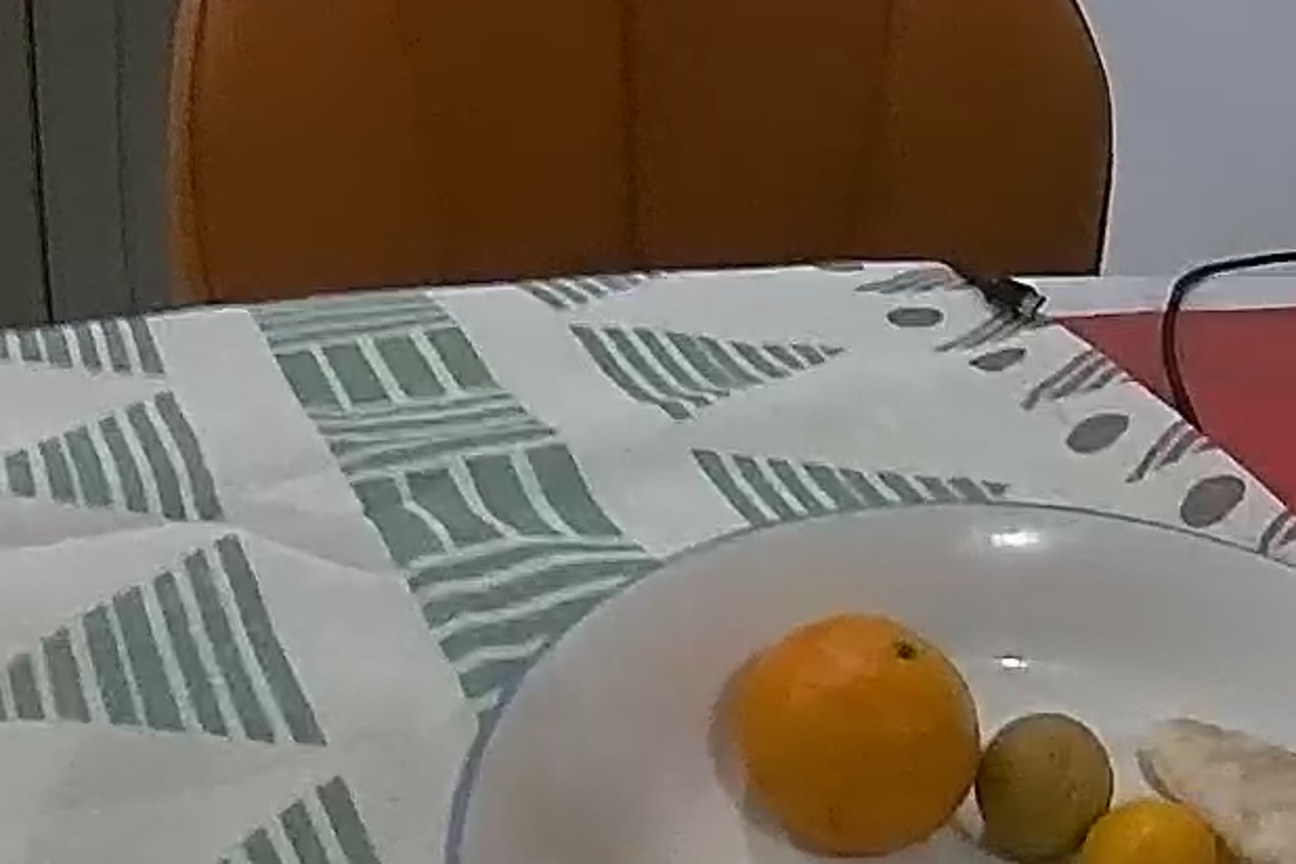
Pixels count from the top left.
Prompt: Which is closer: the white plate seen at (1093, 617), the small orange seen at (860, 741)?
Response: small orange

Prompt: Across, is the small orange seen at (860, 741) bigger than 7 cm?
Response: No.

